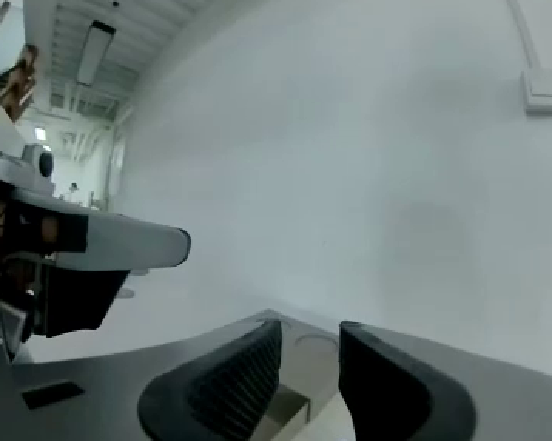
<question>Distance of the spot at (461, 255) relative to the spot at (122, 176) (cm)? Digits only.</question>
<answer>273.5</answer>
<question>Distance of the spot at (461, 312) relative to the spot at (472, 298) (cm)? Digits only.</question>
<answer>4.0</answer>
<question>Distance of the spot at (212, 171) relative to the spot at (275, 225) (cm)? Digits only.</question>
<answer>45.4</answer>
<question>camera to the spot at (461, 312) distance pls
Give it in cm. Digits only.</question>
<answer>39.5</answer>
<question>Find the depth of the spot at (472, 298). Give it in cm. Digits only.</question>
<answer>38.1</answer>
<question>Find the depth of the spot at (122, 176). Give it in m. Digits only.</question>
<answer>2.207</answer>
